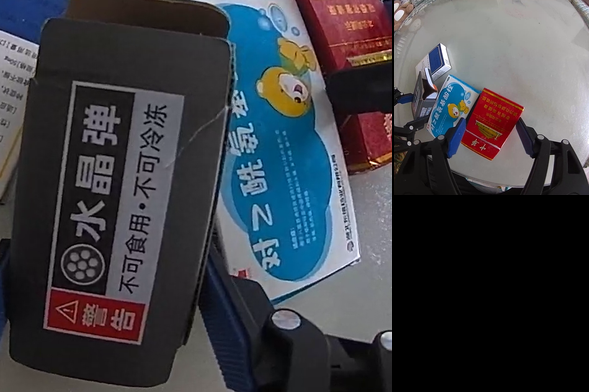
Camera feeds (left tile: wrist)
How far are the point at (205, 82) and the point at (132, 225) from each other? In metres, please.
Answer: 0.040 meters
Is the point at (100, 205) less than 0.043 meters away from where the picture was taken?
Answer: no
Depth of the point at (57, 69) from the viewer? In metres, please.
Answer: 0.085 meters
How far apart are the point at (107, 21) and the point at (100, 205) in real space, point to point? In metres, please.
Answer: 0.048 meters
